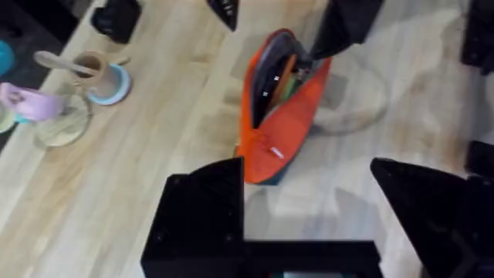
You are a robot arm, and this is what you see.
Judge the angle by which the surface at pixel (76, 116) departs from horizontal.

3 deg

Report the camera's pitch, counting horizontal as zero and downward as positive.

69 deg

